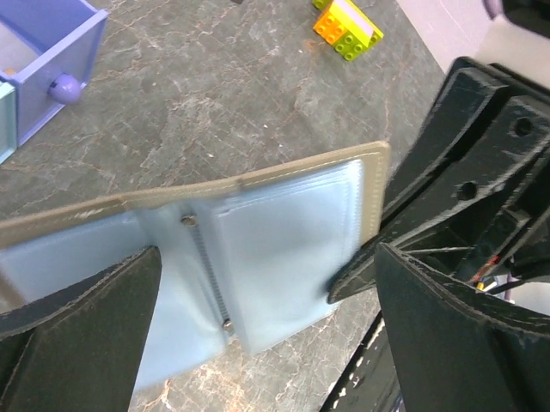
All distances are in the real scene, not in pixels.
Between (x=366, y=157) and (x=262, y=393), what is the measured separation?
222 mm

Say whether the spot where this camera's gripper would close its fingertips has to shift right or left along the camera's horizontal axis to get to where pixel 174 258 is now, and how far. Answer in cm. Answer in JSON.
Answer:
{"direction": "left", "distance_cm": 3.1}

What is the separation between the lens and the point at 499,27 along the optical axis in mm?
168

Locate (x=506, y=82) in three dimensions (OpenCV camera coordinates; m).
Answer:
(0.101, -0.054, 0.162)

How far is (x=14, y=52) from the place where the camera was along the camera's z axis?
252mm

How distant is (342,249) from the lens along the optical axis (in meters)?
0.17

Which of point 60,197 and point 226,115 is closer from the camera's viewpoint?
point 60,197

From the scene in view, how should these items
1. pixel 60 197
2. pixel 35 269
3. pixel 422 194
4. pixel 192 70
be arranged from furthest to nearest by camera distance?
pixel 192 70 > pixel 60 197 > pixel 422 194 > pixel 35 269

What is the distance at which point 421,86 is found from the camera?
556mm

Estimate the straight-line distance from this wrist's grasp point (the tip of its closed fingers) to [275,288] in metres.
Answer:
0.02

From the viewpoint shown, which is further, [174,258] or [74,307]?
[174,258]

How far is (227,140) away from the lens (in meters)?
0.34

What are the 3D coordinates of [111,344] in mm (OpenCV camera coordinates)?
(-45, 38, 102)

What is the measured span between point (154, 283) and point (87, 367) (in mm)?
50

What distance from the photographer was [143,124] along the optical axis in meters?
0.29

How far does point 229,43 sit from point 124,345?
329 millimetres

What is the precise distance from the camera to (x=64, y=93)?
0.746 ft

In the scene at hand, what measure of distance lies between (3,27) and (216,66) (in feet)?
0.55

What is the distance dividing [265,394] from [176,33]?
320mm

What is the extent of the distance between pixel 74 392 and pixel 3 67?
0.25 meters

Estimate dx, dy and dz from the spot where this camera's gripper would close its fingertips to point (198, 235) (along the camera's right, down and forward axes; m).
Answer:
(-0.023, -0.009, -0.020)

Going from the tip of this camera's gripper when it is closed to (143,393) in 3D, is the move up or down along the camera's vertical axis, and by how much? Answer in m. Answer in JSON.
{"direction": "down", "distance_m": 0.104}

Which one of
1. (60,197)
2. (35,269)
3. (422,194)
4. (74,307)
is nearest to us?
(74,307)

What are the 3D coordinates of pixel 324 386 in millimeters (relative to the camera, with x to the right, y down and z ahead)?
(42, 155, 317)

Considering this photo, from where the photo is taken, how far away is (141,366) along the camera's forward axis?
0.14 meters

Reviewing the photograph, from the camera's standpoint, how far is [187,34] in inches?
13.55
